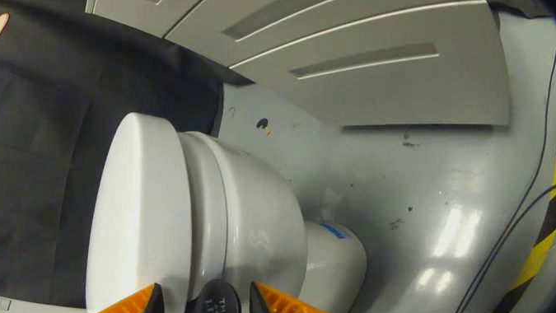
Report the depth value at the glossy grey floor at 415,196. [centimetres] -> 43.0
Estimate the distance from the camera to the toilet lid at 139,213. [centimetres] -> 13.1
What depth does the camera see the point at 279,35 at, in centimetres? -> 27.3
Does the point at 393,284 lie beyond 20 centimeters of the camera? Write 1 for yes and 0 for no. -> 1
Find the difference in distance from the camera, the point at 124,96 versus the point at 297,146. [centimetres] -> 21.9
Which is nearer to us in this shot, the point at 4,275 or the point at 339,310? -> point at 339,310
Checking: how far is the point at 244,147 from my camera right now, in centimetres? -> 78.6
